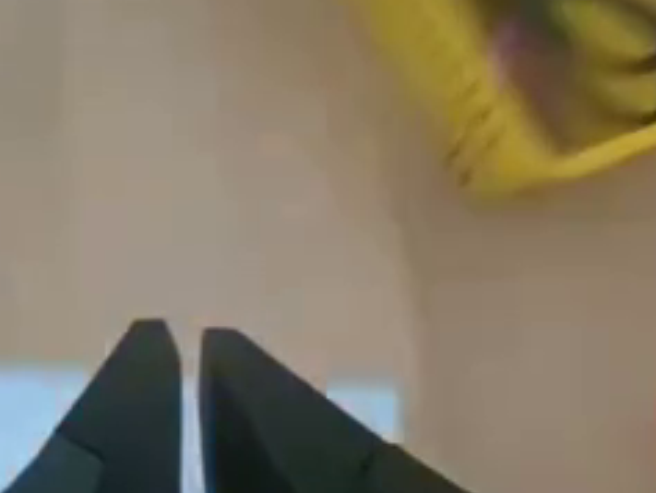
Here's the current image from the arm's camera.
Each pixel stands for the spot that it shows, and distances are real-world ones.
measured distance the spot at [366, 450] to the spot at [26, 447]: 15.6 cm
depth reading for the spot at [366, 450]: 7.8 cm
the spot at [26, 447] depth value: 21.1 cm
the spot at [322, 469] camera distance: 7.3 cm
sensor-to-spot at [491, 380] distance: 26.5 cm
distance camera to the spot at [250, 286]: 25.6 cm
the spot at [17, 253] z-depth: 24.2 cm
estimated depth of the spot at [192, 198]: 26.1 cm
